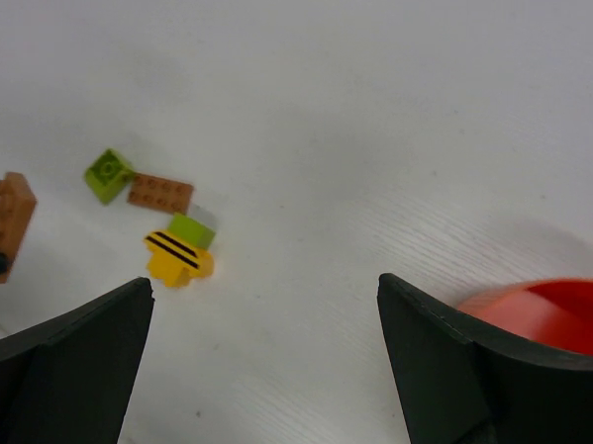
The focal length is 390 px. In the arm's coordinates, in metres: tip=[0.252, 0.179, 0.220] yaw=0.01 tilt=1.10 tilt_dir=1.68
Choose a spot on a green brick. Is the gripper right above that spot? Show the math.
Green brick: pixel (108, 176)
Spot straight below the gripper: (316, 304)
Gap right in the picture ≈ -0.199 m
Gap up in the picture ≈ 0.127 m
Picture right, in the arm's axes = (cos(yaw), sin(yaw)) = (cos(0.01), sin(0.01)) = (1.000, 0.010)
Picture up, in the arm's axes = (-sin(yaw), cos(yaw)) = (-0.010, 1.000)
Move = gap right × picture right + gap up × picture up = -0.199 × (1.000, 0.010) + 0.127 × (-0.010, 1.000) = (-0.200, 0.125) m
New position = tip + move = (0.252, 0.179) + (-0.200, 0.125) = (0.052, 0.304) m
Length of the move = √((-0.200)² + 0.125²) = 0.236 m
Lined up (within 0.02 m)? 0.236 ≥ 0.02, so no
